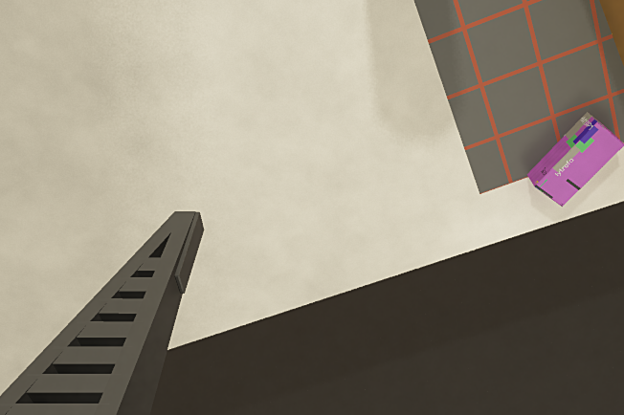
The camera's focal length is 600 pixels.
**Estimate the distance between the camera and the box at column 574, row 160.**
48.8 centimetres.

**How far does the box sit to either side of the jaws?**
14.8 centimetres right.

**How far should I advance the hand so its fingertips are level with pixel column 138, row 78?**
30.4 centimetres.

**How far must I translate sideways so my jaws align with pixel column 138, row 78?**
19.2 centimetres left.

**how much do we shift the wrist sideways to center the fingers on pixel column 318, row 77**
5.8 centimetres left.

**how far ahead of the gripper tips is pixel column 318, row 77 along its axis**
31.2 centimetres.

